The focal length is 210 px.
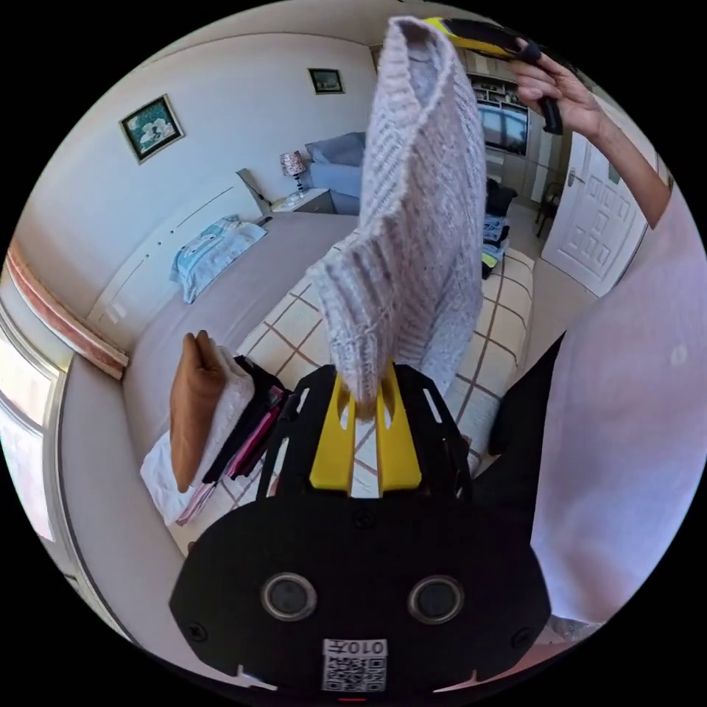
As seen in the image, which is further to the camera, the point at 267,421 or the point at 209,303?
the point at 209,303

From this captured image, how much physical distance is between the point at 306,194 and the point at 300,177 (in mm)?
249

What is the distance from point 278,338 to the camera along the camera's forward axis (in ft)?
2.484

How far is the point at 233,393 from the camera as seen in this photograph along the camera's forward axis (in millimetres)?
366

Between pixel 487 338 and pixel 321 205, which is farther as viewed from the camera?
pixel 321 205

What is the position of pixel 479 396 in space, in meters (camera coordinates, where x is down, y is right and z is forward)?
(0.101, 0.338, 0.505)

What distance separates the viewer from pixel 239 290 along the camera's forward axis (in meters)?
1.024

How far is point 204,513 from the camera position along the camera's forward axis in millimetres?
471

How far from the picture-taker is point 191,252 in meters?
1.180

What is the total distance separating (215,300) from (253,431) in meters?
0.986

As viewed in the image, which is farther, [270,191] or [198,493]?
[270,191]

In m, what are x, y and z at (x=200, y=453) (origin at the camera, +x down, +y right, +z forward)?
(0.198, -0.329, 0.338)

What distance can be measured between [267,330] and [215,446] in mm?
531

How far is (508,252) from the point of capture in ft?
2.535

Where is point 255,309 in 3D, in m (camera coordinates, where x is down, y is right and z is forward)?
(-0.236, -0.479, 0.897)

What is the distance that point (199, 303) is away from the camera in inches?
42.87

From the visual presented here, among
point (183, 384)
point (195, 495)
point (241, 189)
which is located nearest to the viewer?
point (183, 384)

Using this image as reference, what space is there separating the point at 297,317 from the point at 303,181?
2100 mm

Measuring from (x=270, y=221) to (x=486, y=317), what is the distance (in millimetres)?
1830

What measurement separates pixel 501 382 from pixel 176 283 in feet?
7.299

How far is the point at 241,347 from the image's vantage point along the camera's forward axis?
2.558 ft

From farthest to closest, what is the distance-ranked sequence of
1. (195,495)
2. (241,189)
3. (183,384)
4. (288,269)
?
(241,189)
(288,269)
(195,495)
(183,384)

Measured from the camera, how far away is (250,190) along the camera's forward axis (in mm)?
1443
